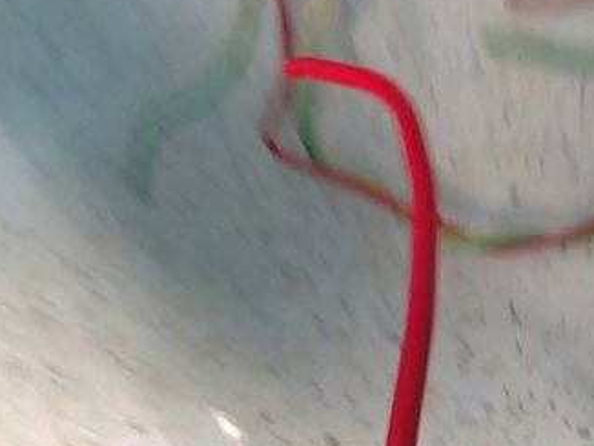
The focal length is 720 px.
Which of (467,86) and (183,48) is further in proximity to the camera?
(183,48)

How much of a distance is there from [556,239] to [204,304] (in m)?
0.112

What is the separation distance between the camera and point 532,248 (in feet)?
0.639

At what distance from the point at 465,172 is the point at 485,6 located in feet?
0.161

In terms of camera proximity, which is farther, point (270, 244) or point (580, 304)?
point (270, 244)

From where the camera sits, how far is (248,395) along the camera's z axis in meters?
0.223

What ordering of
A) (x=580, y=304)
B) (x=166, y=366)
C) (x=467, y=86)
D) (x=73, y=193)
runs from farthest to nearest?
(x=73, y=193)
(x=166, y=366)
(x=467, y=86)
(x=580, y=304)

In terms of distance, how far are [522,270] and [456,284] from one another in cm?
1.9

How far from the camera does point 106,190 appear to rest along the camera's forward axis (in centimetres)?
25.7

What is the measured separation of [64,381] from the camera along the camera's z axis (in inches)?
9.95

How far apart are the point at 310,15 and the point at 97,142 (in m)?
0.087

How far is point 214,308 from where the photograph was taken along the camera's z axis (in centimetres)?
23.3

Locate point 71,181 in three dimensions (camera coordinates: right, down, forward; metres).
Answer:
(-0.079, -0.014, 0.263)

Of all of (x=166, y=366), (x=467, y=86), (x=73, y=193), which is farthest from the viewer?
(x=73, y=193)

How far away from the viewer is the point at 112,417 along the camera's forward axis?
24.3cm

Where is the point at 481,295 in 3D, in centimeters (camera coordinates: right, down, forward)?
(5.3, 2.1, 19.9)

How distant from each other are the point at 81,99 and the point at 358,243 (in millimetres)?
118

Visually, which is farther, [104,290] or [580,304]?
[104,290]

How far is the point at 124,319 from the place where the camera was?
24.6cm

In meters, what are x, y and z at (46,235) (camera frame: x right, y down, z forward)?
(-0.088, 0.005, 0.265)

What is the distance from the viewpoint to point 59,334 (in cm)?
25.6

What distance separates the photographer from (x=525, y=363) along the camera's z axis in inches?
7.50

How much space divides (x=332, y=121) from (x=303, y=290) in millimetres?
53
